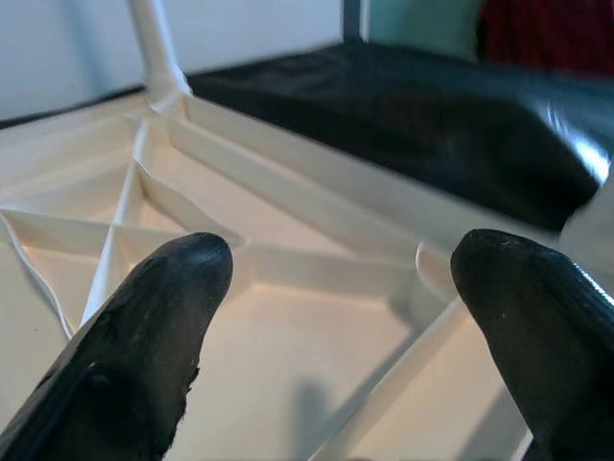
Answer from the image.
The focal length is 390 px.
[INFO] depth of pixel (357, 357): 7.0 inches
[INFO] additional distance pixel (139, 33) beyond pixel (368, 372): 10.0 inches
[INFO] estimated depth of pixel (458, 279): 4.0 inches
[INFO] Distance (pixel (357, 357), pixel (368, 372)): 0.4 inches
[INFO] depth difference (pixel (128, 110) farther than pixel (11, 289)): 7.9 inches
[INFO] pixel (361, 26) distance from viewpoint: 31.3 inches
